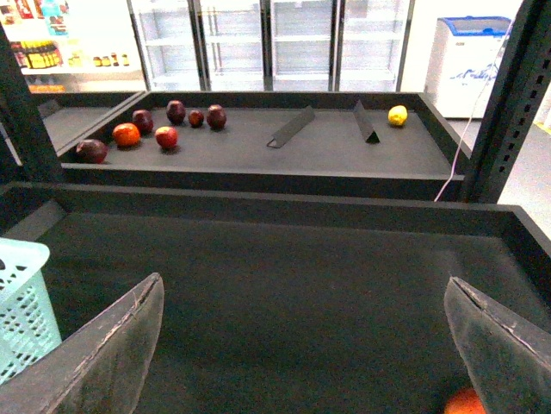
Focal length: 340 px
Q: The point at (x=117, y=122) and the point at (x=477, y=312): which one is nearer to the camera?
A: the point at (x=477, y=312)
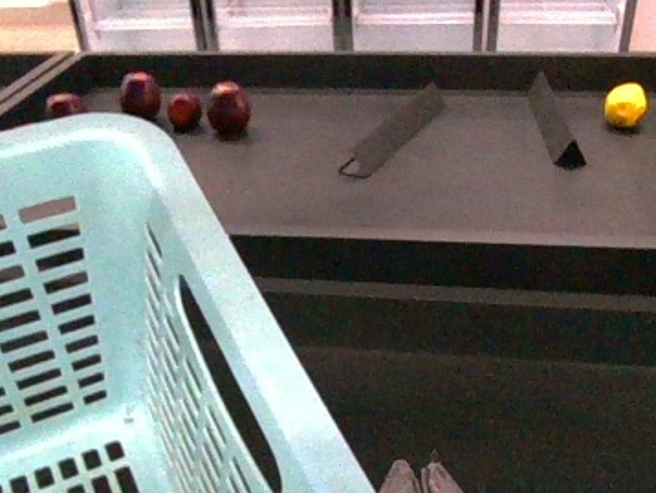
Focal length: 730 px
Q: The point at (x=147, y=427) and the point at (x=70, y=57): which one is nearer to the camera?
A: the point at (x=147, y=427)
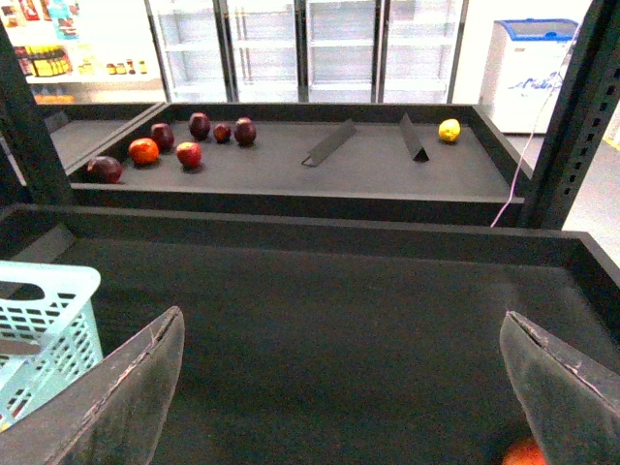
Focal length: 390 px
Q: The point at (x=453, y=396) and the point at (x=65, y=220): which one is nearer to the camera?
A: the point at (x=453, y=396)
